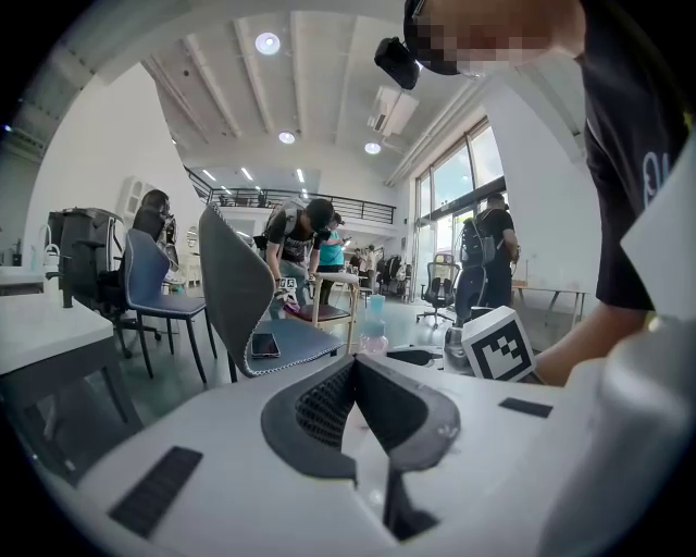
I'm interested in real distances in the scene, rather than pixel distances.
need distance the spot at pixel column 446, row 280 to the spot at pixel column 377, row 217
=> Around 4.444 m.
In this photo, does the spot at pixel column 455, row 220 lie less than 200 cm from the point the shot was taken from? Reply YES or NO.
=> NO.
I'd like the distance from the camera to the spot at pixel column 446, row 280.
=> Its depth is about 2.370 m.
